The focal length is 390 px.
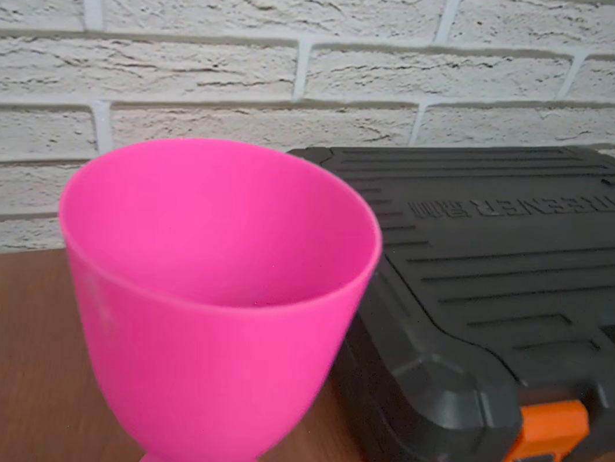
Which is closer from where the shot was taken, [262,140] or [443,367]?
[443,367]

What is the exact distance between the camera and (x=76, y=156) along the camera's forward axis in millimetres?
323

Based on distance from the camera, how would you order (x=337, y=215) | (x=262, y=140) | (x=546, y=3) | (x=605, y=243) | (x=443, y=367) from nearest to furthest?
(x=337, y=215) → (x=443, y=367) → (x=605, y=243) → (x=262, y=140) → (x=546, y=3)

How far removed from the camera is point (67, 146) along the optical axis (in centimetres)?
31.8

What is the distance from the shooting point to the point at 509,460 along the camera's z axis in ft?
0.64

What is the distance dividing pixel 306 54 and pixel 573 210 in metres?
0.25

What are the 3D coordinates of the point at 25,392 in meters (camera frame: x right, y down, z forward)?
(-0.175, 0.094, 0.214)

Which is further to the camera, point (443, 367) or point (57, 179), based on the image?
point (57, 179)

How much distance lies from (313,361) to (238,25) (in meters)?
0.31

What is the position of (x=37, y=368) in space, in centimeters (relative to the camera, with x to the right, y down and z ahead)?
(-17.8, 8.5, 22.8)

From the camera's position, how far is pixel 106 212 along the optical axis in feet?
0.37

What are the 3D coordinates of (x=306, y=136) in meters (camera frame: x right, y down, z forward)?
(-0.005, -0.090, 0.410)

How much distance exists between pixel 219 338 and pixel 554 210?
344 mm

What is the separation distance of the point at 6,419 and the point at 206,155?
0.20m

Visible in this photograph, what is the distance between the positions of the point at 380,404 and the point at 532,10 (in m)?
0.42

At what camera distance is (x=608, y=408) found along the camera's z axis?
19.7 cm

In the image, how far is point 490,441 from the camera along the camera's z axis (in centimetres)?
17.8

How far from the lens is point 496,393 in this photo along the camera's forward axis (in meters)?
0.18

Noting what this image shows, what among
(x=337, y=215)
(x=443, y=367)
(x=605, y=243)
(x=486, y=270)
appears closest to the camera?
(x=337, y=215)

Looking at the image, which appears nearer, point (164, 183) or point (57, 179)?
point (164, 183)

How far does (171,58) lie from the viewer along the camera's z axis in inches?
12.76

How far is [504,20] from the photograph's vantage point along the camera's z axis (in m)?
0.44

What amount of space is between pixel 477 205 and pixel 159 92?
278 millimetres
